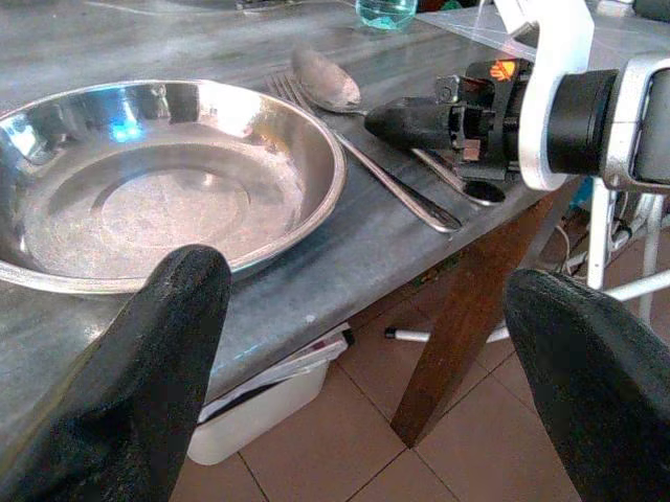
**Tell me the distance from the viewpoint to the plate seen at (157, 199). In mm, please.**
211 millimeters

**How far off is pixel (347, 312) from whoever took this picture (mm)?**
185 millimeters

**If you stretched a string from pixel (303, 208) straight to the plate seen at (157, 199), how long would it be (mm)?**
73 millimeters

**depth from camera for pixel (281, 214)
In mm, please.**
210 millimeters

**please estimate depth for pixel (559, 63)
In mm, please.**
183 millimeters

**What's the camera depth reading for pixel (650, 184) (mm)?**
167 millimeters

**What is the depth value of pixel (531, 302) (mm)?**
89 millimeters

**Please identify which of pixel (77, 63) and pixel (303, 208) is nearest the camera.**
pixel (303, 208)

